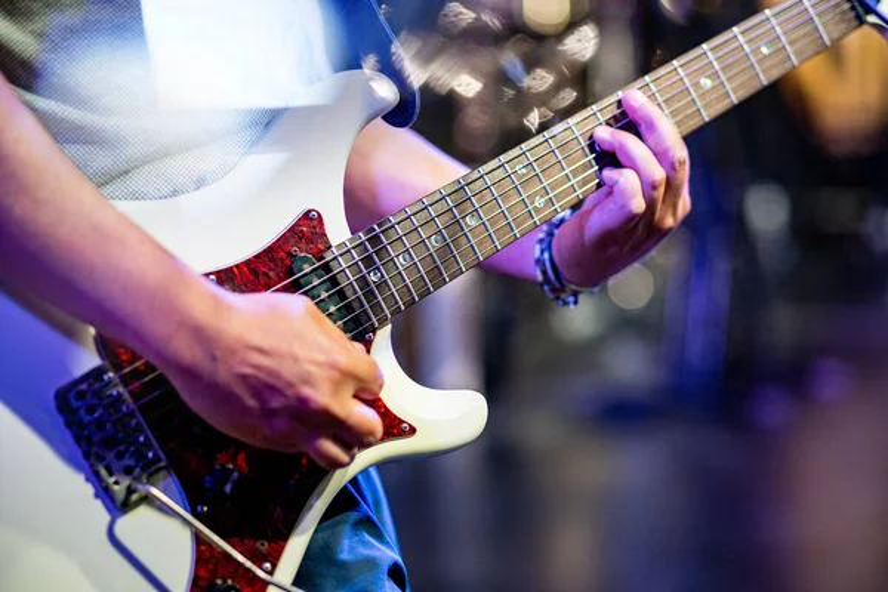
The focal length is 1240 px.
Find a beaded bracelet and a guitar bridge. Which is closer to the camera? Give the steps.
Beaded bracelet: at (552, 270), depth ≈ 89.7 cm
Guitar bridge: at (111, 435), depth ≈ 66.8 cm
Depths: 66.8 < 89.7
Answer: guitar bridge
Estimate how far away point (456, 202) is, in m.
0.771
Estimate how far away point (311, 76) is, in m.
0.763
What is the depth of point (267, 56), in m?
0.765
